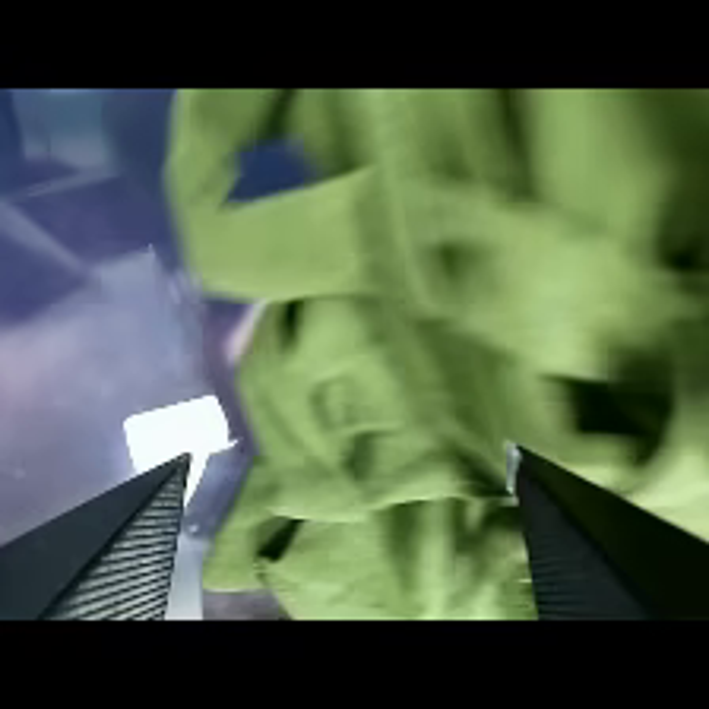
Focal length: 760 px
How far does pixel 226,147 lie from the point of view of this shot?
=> Looks like 6.6 inches.
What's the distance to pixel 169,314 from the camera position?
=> Pixel 169,314 sits about 7.8 inches away.
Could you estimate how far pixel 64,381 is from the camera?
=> Close to 7.6 inches.
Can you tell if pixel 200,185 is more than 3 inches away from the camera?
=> yes
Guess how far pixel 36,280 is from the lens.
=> 7.1 inches from the camera.
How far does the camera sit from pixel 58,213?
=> 6.9 inches or so.
